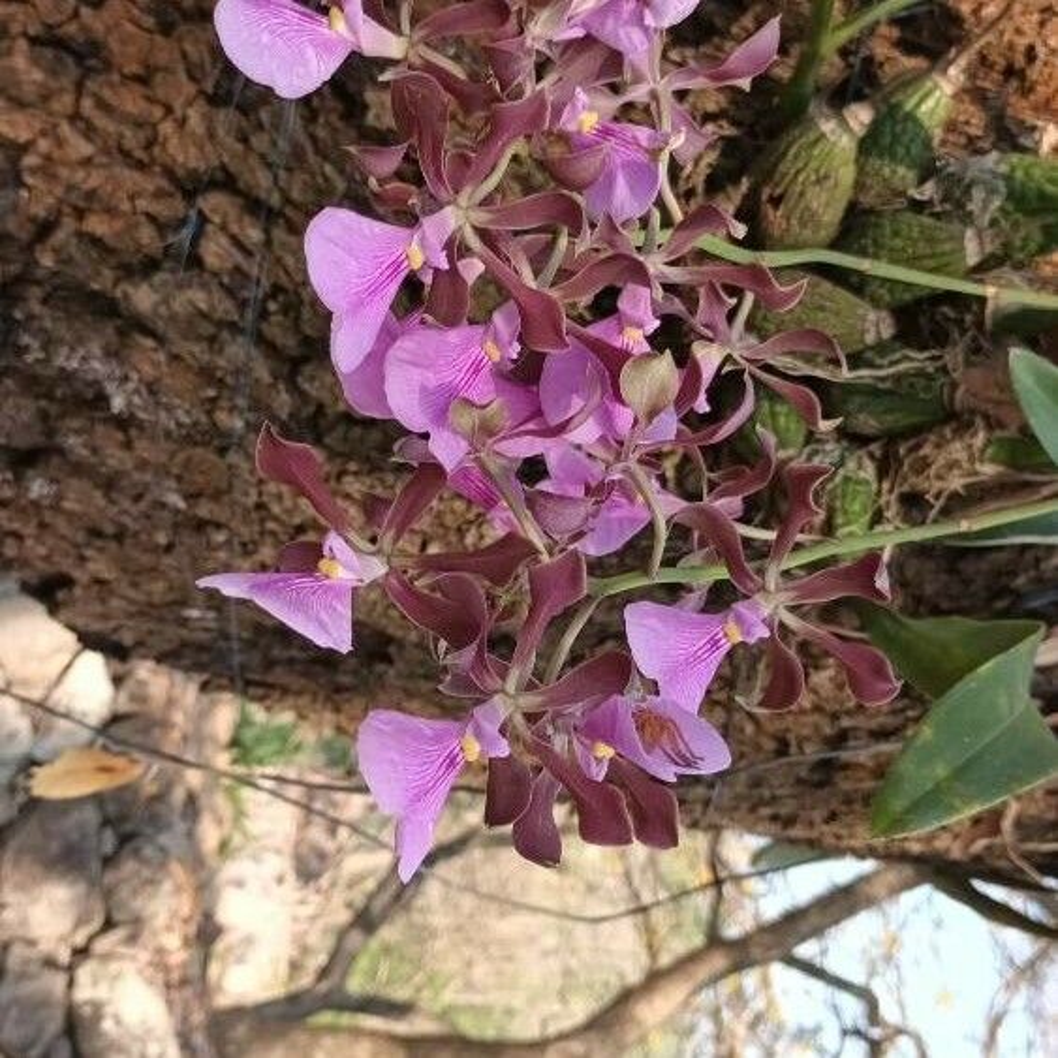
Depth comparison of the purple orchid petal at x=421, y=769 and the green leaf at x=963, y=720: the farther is the green leaf.
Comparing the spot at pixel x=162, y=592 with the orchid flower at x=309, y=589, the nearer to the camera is the orchid flower at x=309, y=589.
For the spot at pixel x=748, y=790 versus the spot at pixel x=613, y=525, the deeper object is the spot at pixel x=748, y=790.
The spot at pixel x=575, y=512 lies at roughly 0.41 m from the camera.
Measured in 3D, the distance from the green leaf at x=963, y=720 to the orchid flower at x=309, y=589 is 0.17 m.
